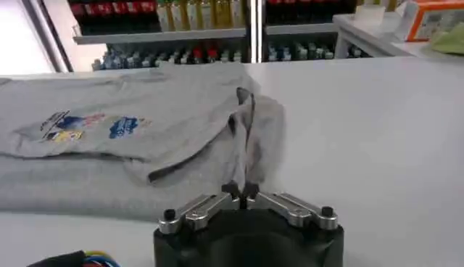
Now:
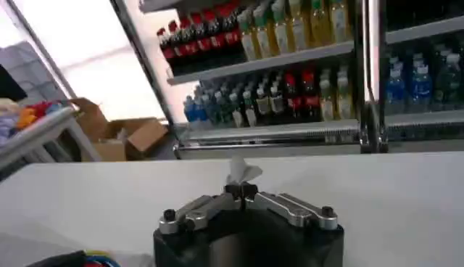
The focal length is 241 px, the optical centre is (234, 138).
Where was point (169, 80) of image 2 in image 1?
[76, 39]
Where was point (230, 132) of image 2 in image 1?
hidden
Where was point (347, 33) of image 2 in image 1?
[241, 21]
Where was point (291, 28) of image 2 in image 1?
[200, 9]
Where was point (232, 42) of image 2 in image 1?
[148, 11]
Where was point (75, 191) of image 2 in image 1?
[11, 88]
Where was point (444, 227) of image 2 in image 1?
[269, 81]
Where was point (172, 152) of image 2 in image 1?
hidden
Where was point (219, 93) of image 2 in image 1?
[131, 59]
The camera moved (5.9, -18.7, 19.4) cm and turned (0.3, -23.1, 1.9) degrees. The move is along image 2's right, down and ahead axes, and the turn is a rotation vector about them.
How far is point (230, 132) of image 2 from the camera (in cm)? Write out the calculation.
Same point in image 1: hidden, so can't triangulate
Depth by eye ≈ 124.6 cm
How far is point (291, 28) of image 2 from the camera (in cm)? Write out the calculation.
Same point in image 1: (200, 9)
Lens distortion: small
With the camera's turn undone = (200, 9) rotated by (-0.3, 23.1, -1.9) degrees = (294, 7)
Shift in y = 7 - 28 = -21 px
Pixels from centre = 7 - 138 = -131 px
Depth = (focal length · move down - pixels from centre · move ahead) / shift = (241 · (-18.7) - (-131) · 19.4) / (-21) = (-4506.7 - (-2541.4)) / (-21) = -1965.3 / (-21) = 93.6 cm
